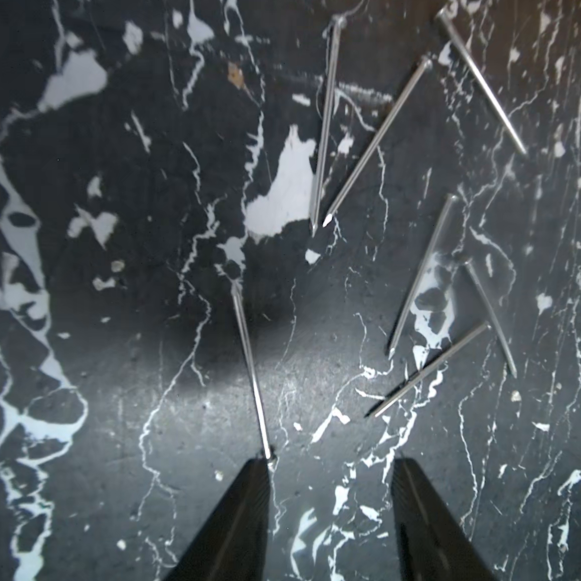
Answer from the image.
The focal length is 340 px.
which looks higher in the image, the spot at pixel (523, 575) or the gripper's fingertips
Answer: the gripper's fingertips
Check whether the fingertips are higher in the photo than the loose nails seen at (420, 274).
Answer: no
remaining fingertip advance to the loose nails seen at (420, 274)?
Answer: 77 millimeters
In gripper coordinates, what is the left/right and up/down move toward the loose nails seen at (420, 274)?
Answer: right by 39 millimeters, then up by 24 millimeters
